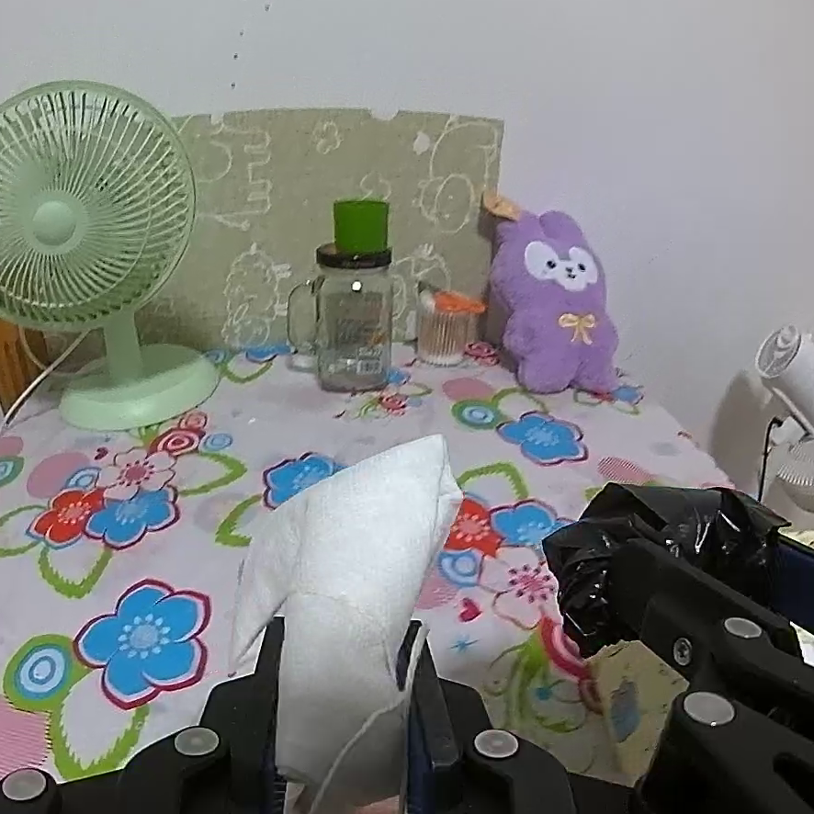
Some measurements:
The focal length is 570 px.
grip width for the small cotton-swab jar - 66 mm
camera depth of the green lid - 470 mm
farther from viewpoint the green desk fan vs the purple plush bunny - the purple plush bunny
the small cotton-swab jar distance to camera - 568 mm
